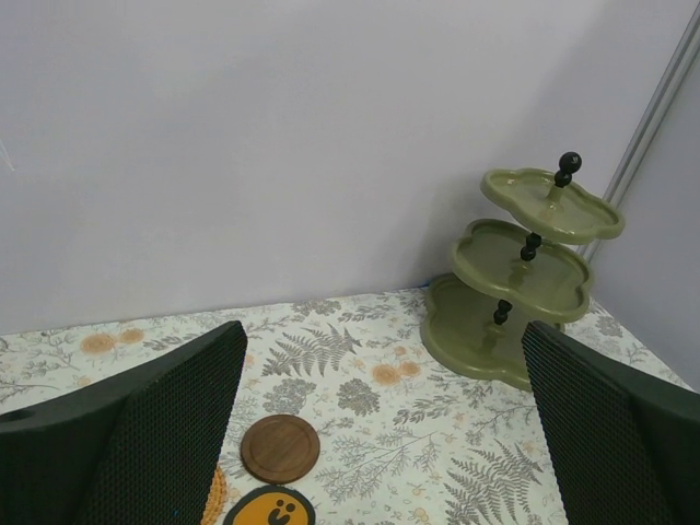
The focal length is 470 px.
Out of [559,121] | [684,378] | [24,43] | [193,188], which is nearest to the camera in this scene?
[24,43]

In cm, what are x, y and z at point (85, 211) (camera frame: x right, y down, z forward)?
(-31.0, -6.0, 58.2)

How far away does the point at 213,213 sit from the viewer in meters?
0.64

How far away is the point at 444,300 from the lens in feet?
2.67

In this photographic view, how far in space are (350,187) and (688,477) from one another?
2.105ft

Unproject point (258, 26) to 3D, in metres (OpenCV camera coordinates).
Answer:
(-0.098, -0.257, 0.524)

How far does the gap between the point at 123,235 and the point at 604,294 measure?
2.936ft

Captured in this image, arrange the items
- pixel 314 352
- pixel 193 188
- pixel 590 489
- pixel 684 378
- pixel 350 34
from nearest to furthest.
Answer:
pixel 590 489 < pixel 350 34 < pixel 193 188 < pixel 314 352 < pixel 684 378

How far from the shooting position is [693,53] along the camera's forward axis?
736mm

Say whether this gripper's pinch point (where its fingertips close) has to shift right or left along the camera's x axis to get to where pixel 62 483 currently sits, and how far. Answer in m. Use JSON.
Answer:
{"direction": "left", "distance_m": 0.051}

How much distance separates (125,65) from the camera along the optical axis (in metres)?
0.51

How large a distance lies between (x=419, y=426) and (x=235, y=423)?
0.23 m

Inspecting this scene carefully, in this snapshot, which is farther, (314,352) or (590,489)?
(314,352)

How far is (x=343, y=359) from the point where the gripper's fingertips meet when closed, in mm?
549

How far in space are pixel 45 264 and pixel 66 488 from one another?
24.73 inches

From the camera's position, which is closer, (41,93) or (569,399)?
(569,399)

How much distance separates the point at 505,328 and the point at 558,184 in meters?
0.27

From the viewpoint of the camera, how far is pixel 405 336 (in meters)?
0.74

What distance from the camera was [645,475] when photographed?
76 mm

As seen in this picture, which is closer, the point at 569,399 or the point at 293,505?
the point at 569,399

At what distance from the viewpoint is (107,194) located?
0.58 m

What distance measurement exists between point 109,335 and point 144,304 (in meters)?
0.06

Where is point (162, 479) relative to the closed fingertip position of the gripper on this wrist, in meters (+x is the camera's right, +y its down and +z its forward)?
(-0.049, 0.023, -0.052)

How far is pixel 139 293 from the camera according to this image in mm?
673

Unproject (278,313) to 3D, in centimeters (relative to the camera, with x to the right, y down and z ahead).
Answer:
(-10.9, 7.9, 74.5)

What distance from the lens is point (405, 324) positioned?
30.18 inches

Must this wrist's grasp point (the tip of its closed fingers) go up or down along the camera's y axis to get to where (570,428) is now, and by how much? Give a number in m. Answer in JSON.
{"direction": "down", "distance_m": 0.019}
